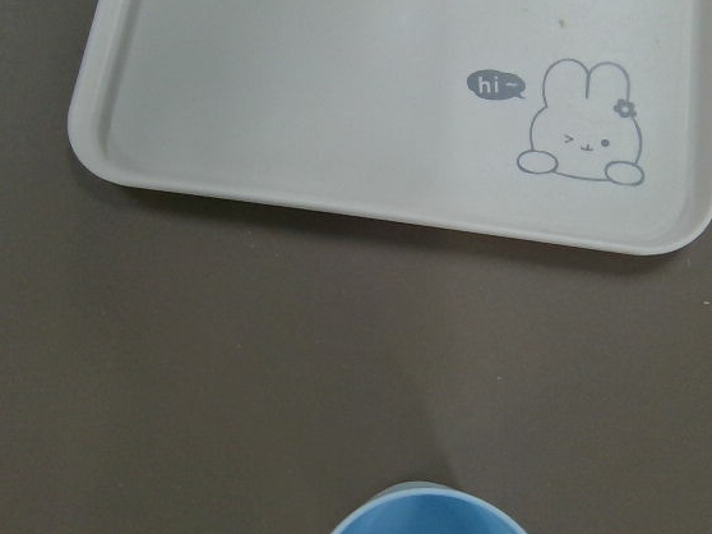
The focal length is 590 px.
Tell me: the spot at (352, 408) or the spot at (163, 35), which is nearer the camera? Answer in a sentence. It's the spot at (352, 408).
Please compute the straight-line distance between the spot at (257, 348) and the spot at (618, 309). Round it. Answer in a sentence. It comes to 17 cm.
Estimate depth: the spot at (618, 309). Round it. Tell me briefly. Depth: 27 cm.
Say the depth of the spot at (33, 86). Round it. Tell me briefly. Around 31 cm.
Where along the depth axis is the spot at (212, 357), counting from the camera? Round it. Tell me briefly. About 27 cm from the camera.
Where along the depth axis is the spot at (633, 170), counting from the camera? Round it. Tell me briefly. 28 cm from the camera.
